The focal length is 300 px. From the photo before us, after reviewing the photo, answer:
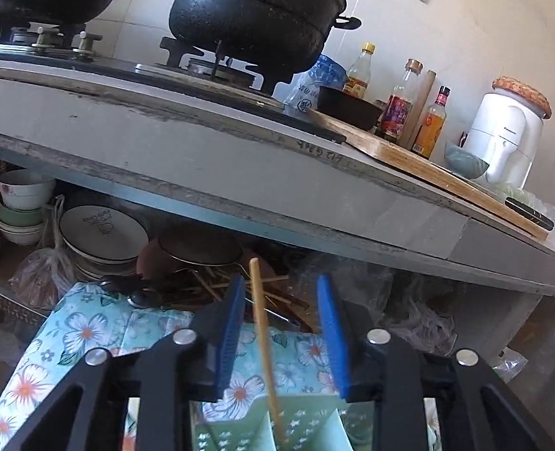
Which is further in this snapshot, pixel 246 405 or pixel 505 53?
pixel 505 53

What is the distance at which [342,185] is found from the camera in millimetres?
250

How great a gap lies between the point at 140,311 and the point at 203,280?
18.2 centimetres

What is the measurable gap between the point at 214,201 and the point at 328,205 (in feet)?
0.323

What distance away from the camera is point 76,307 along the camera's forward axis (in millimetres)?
319

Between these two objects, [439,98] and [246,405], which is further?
[439,98]

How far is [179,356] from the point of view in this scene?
7.0cm

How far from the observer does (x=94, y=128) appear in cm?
20.3

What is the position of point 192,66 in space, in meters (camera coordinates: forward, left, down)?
(0.418, 0.140, -0.256)

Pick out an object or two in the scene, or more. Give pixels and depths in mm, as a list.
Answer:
- black pot [256, 8]: 313 mm
- floral cloth [88, 327]: 300 mm

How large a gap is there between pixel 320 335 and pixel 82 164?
0.411m

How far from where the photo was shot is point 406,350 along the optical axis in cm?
7.1

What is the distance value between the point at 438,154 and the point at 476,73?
33.3 centimetres

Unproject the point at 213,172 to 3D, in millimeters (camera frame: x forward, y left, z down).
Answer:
(232, 52, -42)

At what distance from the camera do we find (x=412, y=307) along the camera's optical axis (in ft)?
2.092

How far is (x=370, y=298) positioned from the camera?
1.908 feet

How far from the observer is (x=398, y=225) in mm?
275
